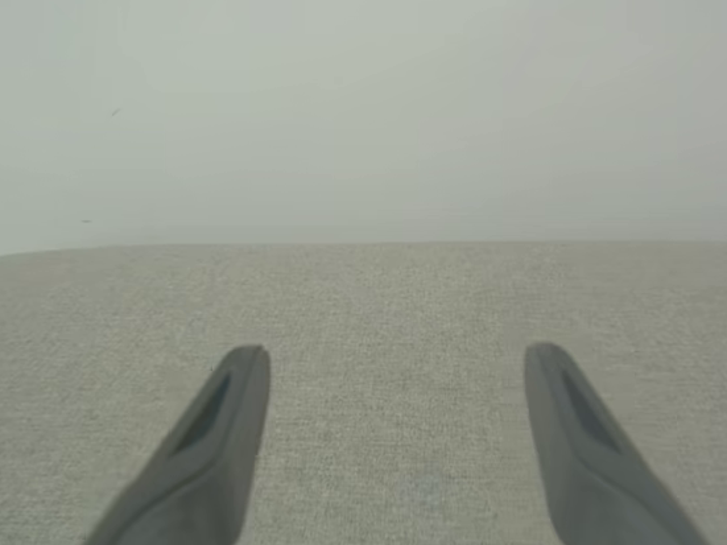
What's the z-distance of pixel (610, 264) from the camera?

Around 39.5 centimetres.

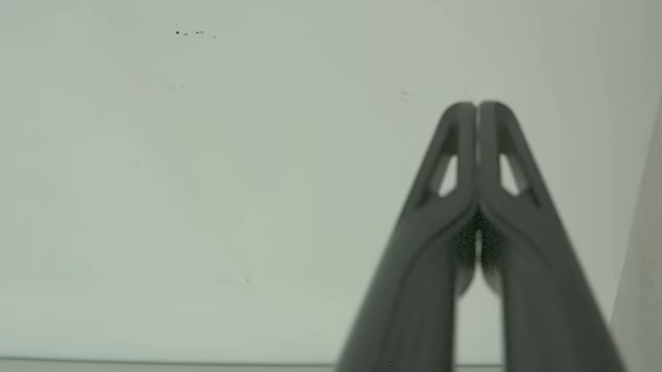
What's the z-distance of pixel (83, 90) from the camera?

Around 63.6 centimetres.

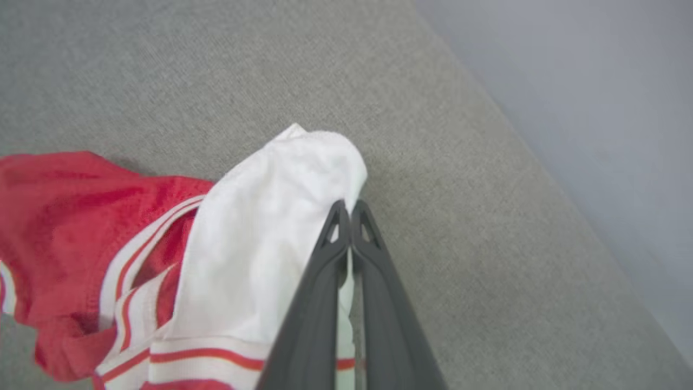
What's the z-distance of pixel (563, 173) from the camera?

Around 37.1 centimetres.

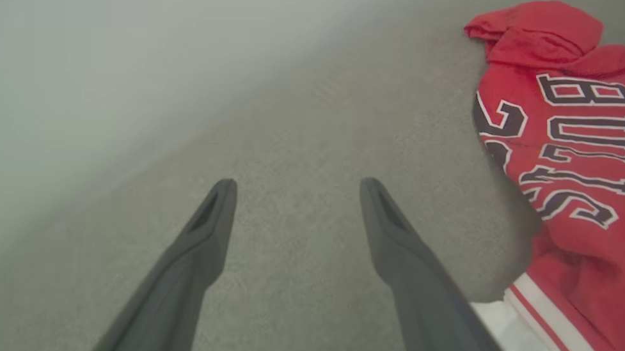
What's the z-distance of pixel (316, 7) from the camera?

Around 52.8 centimetres.

